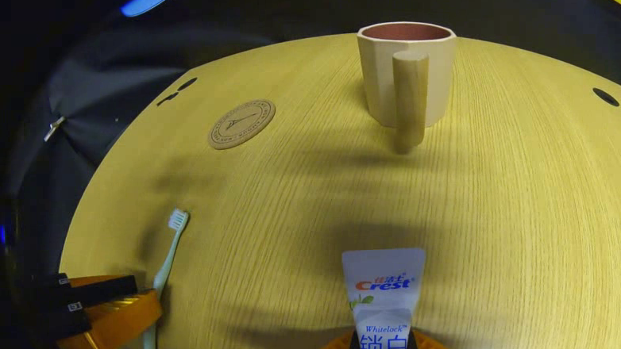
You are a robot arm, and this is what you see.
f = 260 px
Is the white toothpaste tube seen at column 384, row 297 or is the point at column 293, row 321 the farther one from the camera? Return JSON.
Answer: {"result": "point at column 293, row 321"}
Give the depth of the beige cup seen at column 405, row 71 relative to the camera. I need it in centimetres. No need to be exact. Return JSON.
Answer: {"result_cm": 14}
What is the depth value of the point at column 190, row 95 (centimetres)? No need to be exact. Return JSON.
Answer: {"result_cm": 47}
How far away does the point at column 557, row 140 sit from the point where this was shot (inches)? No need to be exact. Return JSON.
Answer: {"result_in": 6}
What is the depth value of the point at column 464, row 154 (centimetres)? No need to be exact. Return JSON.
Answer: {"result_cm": 18}
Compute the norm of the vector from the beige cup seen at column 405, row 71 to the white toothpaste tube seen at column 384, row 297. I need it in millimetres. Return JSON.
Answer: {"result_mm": 148}
